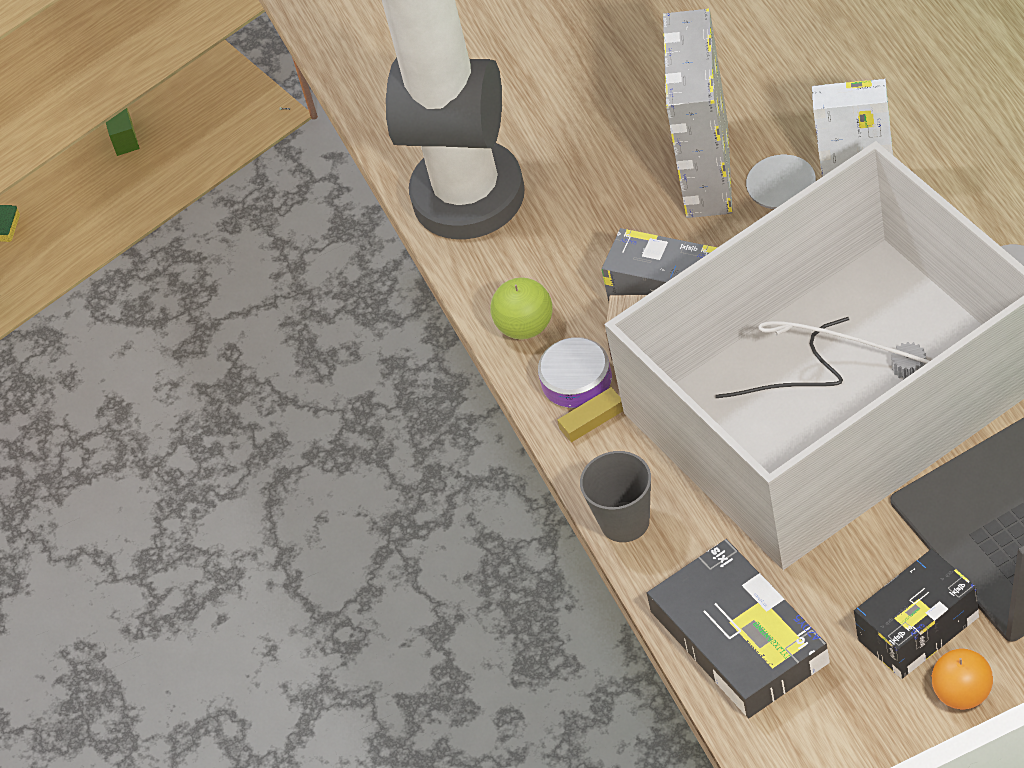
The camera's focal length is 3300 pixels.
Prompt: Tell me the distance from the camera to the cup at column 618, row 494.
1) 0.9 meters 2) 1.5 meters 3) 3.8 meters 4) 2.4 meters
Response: 3

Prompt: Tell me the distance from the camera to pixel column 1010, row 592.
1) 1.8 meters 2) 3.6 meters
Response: 2

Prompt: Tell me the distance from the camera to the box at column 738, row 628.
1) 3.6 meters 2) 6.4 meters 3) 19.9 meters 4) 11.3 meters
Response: 1

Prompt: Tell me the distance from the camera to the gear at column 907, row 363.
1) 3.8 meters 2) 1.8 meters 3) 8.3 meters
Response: 1

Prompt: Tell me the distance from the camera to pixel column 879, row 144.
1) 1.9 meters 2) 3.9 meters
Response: 2

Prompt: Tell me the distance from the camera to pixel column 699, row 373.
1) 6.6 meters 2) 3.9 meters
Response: 2

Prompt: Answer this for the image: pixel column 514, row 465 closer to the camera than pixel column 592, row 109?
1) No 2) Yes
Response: 1

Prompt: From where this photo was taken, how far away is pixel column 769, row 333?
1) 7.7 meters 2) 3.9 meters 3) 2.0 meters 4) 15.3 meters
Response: 2

